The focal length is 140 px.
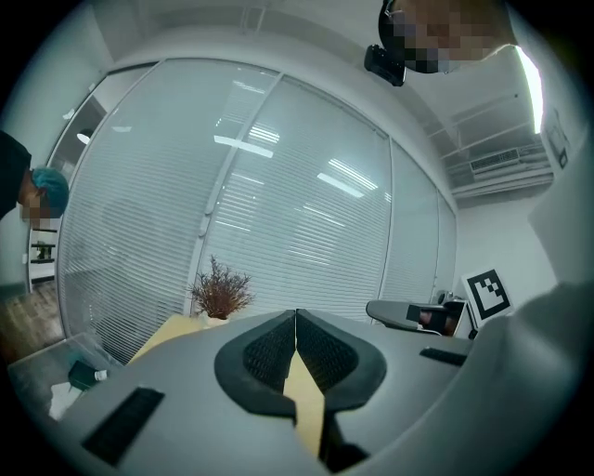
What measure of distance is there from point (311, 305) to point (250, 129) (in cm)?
100.0

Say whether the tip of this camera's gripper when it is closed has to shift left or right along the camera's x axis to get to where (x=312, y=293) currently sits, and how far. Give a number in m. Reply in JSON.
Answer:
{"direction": "right", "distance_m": 0.066}

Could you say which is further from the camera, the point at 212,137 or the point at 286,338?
the point at 212,137

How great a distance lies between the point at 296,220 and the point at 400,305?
0.59 metres

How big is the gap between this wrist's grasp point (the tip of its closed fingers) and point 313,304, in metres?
0.66

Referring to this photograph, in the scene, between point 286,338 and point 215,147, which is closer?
point 286,338

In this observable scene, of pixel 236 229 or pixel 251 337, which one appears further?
pixel 236 229

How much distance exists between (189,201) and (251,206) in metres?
0.28

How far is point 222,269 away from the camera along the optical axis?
0.56 metres

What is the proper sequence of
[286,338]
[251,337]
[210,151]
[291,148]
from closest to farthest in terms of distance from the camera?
1. [251,337]
2. [286,338]
3. [210,151]
4. [291,148]

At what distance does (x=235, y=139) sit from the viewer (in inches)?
22.93

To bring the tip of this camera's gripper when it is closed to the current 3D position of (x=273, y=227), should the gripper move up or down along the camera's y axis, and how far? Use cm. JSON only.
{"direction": "up", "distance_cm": 10.7}

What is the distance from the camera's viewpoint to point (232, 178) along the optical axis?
0.59 meters

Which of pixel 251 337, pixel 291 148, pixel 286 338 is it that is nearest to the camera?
pixel 251 337

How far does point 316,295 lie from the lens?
709 mm

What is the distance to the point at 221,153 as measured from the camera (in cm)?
56.5

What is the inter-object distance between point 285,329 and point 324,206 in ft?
2.37

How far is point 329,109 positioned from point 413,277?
1.59 metres

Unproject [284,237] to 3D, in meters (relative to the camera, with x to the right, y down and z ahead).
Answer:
(-0.065, -0.005, 0.668)

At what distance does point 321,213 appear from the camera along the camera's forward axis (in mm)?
744

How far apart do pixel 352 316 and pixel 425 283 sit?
1.09 meters

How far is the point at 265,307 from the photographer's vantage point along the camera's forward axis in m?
0.62

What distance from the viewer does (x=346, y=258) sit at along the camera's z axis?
784 millimetres

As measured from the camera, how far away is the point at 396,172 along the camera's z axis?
1.04m

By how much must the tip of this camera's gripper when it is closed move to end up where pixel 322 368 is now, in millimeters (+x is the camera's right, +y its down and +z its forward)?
(7, 28, -42)

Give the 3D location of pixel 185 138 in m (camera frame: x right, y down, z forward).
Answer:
(-0.568, -0.507, 0.499)

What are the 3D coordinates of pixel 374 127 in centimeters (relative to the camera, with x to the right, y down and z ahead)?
(70.6, -102.5, 100.0)
